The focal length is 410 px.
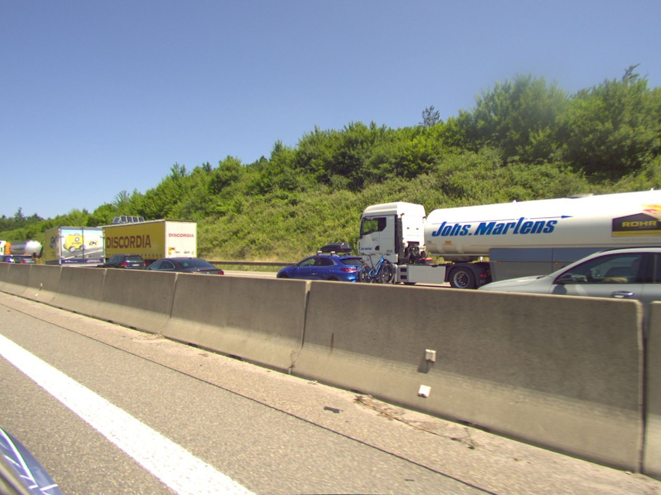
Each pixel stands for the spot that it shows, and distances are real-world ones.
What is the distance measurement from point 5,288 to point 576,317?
64.8 ft

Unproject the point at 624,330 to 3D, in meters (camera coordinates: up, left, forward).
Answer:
(-0.59, -2.14, 2.94)

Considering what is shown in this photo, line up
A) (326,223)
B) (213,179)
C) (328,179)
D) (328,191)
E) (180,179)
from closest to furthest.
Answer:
(326,223) → (328,191) → (328,179) → (213,179) → (180,179)

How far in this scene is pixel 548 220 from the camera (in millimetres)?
13151

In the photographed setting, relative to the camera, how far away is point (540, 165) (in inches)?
1185

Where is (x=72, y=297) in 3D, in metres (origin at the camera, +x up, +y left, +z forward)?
(-1.29, 6.87, 11.22)

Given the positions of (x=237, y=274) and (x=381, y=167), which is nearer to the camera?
(x=237, y=274)

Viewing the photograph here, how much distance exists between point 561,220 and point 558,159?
68.4 feet

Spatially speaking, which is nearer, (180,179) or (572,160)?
(572,160)

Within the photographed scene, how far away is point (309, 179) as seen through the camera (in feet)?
160

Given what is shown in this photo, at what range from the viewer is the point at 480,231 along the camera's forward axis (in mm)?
14638

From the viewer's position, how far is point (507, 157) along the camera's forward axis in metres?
32.8

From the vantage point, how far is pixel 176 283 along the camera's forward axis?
7.51 metres

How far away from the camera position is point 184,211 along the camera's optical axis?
2537 inches

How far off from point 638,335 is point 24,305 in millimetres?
14419

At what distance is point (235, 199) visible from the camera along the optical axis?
164 ft

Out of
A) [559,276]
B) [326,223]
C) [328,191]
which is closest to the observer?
[559,276]

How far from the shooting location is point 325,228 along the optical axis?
36.9 m

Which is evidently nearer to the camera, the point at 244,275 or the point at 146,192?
the point at 244,275

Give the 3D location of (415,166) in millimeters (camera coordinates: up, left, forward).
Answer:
(7191, -7802, 37576)

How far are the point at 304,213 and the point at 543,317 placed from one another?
37.9m

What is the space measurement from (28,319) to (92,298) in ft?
4.27

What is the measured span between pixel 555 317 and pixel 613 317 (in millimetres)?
390
